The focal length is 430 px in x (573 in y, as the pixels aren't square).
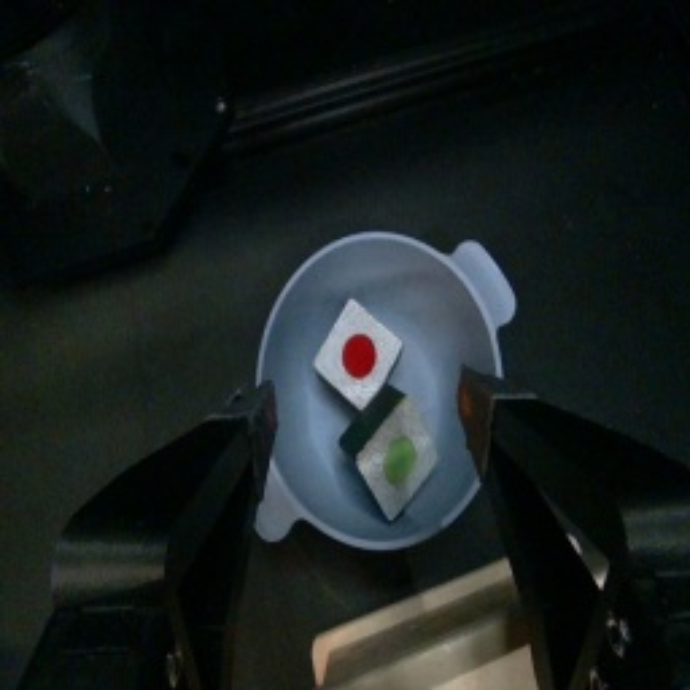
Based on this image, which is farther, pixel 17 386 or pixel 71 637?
pixel 17 386

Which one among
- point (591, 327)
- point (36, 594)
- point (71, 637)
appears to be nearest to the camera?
point (71, 637)

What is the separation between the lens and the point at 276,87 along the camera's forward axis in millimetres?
318

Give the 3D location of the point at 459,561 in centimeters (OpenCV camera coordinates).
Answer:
(6.2, 9.1, 23.4)

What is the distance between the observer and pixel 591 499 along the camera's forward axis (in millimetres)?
78

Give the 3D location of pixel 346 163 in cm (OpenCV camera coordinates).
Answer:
(-0.1, -9.9, 31.0)

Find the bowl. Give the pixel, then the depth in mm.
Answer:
(446, 273), 232 mm

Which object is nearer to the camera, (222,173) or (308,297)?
(308,297)

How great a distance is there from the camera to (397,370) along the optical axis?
0.258 m

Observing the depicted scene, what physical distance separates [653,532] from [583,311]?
0.237 metres

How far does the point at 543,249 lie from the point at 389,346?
133 millimetres

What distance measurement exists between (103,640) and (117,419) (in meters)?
0.211

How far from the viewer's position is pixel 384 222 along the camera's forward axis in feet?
0.972

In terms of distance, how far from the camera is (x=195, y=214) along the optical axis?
0.970 feet

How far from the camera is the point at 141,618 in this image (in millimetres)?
70

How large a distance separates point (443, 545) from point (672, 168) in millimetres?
275

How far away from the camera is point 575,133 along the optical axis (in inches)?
12.65

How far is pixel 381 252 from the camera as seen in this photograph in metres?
0.241
